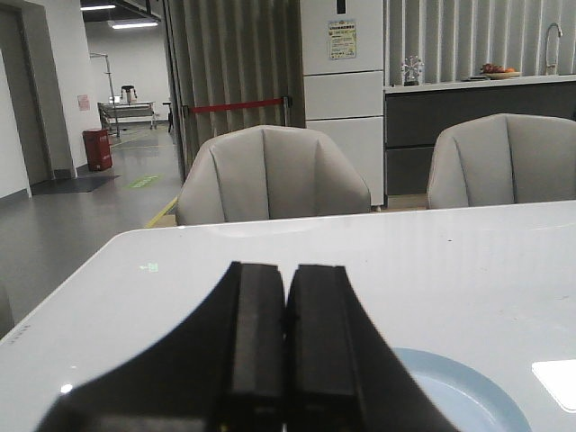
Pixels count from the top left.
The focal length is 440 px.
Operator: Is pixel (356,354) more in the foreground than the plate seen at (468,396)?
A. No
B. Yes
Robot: B.
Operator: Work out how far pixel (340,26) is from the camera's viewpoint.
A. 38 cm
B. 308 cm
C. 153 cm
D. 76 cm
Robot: B.
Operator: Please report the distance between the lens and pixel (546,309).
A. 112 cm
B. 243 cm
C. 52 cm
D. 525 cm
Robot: C.
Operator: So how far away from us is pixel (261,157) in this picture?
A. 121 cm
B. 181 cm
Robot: A.
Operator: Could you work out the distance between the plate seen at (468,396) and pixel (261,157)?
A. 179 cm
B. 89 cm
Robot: B.
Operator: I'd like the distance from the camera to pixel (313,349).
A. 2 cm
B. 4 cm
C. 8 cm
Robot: C.
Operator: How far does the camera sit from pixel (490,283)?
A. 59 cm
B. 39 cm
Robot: A.
